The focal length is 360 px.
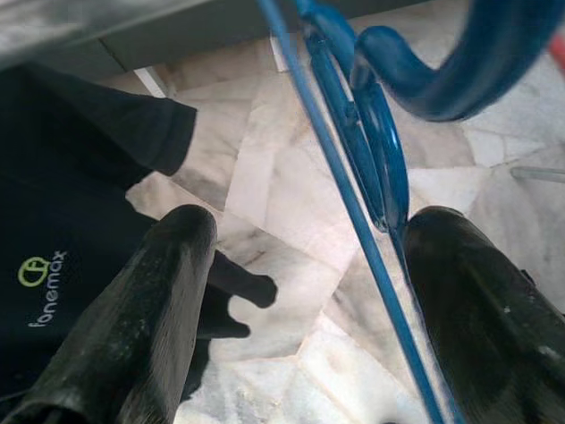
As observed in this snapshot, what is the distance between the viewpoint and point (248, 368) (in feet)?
2.483

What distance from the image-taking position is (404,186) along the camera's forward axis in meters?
0.105

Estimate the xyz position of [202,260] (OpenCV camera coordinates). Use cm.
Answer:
(-2.0, 1.2, 8.9)

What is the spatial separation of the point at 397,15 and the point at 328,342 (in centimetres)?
86.5

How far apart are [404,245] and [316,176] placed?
77.1cm

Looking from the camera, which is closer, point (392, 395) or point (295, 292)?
point (392, 395)

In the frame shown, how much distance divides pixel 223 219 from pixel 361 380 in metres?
0.467

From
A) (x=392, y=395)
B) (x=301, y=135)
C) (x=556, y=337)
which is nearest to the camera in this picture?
(x=556, y=337)

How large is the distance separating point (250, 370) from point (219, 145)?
55.2cm

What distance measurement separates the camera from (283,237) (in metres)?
0.831

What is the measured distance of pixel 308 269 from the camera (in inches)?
31.32

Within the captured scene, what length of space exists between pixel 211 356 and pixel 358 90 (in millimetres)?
796

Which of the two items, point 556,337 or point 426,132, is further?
point 426,132

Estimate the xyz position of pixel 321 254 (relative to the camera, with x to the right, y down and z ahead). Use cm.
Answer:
(8.8, 9.6, 80.1)

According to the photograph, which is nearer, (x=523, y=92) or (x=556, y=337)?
(x=556, y=337)

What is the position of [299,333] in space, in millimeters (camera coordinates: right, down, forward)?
(36, 258, 758)

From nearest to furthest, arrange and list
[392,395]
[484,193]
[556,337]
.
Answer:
1. [556,337]
2. [392,395]
3. [484,193]

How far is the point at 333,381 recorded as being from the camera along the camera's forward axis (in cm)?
71.5

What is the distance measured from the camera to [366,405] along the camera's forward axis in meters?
0.690

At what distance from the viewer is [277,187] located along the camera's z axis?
87.3cm

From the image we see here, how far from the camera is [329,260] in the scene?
79.3cm

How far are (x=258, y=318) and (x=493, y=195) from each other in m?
0.578

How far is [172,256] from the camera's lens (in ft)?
0.231
